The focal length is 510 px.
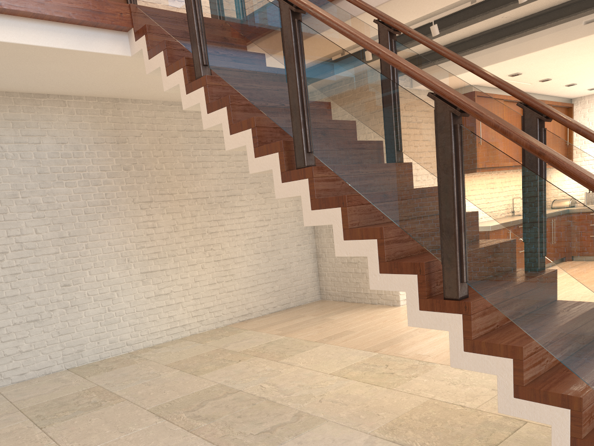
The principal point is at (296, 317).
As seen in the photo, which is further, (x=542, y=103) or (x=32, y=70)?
(x=32, y=70)

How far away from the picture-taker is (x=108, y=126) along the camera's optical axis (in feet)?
18.5

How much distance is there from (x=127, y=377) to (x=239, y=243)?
2650 millimetres

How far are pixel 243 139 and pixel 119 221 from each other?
9.50 ft

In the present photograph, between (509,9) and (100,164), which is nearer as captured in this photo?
(509,9)

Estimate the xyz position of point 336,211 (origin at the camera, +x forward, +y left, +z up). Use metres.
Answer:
(2.95, -0.23, 0.62)

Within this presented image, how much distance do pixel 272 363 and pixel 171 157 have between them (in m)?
2.98

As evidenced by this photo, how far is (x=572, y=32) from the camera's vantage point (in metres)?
5.16

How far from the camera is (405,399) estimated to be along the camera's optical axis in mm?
3715

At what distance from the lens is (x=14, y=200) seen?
5.08 meters

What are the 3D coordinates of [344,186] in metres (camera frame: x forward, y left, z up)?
(3.21, -0.30, 0.83)

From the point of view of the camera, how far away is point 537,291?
87.6 inches

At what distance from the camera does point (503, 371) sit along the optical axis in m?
2.38

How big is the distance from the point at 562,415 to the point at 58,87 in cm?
523

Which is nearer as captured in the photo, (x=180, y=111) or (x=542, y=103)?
(x=542, y=103)

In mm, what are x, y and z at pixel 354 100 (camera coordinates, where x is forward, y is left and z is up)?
(2736, -312, 1174)

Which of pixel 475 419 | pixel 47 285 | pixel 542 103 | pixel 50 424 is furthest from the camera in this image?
pixel 47 285

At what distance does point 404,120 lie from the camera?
2535 mm

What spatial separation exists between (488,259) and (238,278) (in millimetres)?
4902

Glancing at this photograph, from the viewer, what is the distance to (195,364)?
5.19 m

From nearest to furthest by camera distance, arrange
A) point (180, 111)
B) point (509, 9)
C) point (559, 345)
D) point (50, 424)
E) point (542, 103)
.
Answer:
point (559, 345), point (542, 103), point (50, 424), point (509, 9), point (180, 111)

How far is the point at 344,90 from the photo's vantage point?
9.09 ft

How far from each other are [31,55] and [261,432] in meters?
3.49
